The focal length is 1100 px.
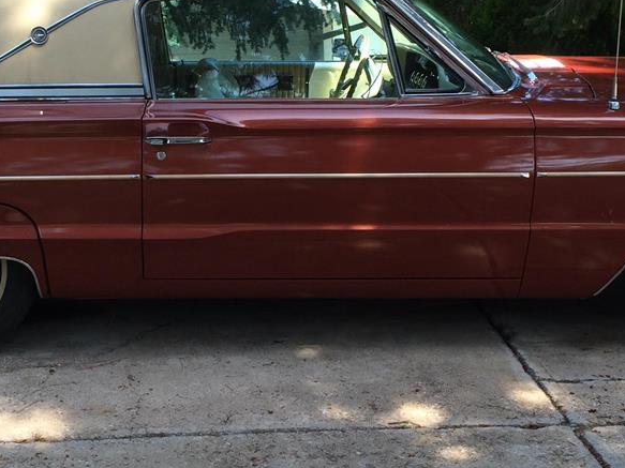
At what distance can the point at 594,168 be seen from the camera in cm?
445

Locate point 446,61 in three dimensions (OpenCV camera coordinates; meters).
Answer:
(0.55, -0.71, 4.52)

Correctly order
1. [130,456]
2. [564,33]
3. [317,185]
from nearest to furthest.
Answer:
[130,456] < [317,185] < [564,33]

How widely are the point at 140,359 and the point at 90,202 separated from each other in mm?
720

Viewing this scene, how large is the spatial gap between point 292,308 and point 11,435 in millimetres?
1752

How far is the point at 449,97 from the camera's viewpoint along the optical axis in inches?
177

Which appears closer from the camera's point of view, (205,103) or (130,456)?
(130,456)

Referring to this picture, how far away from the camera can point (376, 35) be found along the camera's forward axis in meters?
4.58

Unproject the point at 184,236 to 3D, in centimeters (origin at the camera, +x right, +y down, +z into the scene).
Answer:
(-52, 1, 440)

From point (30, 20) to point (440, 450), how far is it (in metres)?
2.38

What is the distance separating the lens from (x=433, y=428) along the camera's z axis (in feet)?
12.9

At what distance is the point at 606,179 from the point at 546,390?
2.88ft

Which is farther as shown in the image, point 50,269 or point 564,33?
point 564,33

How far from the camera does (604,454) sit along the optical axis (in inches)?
148

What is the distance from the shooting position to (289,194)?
14.4 ft

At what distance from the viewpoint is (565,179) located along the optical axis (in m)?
4.44

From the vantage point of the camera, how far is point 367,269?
4491 millimetres

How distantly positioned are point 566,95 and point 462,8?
6.65 metres

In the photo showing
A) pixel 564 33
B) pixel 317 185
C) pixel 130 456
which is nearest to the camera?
pixel 130 456

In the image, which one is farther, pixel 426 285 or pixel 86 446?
pixel 426 285

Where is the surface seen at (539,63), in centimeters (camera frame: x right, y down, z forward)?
(114, -86, 560)

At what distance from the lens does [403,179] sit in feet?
14.4

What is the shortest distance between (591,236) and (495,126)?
0.59 m
